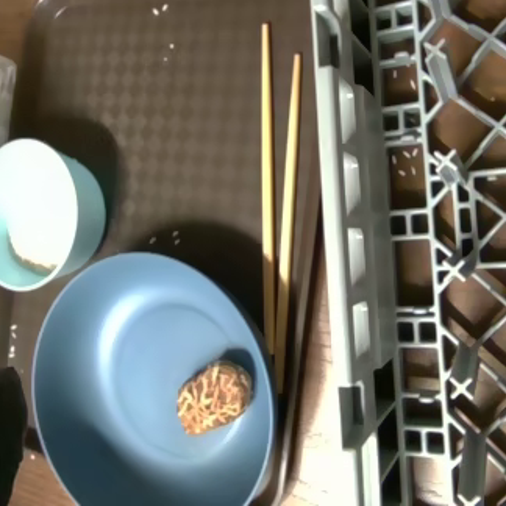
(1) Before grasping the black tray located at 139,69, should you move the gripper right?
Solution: No.
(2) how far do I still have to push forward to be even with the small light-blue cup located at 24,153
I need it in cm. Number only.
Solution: 32.1
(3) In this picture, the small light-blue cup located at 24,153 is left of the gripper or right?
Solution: left
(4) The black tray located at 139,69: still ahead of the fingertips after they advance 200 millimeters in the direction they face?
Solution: Yes.
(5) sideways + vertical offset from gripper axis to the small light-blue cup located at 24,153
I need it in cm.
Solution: 21.6 left; 4.8 down
